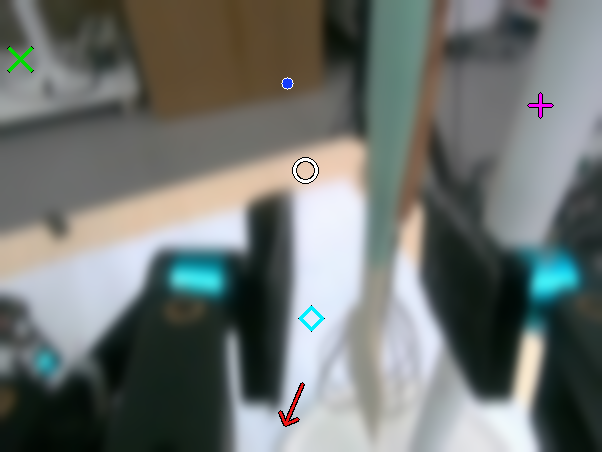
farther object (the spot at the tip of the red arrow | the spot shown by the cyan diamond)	spot shown by the cyan diamond
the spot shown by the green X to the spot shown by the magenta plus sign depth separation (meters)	2.072
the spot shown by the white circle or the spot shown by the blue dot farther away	spot shown by the blue dot
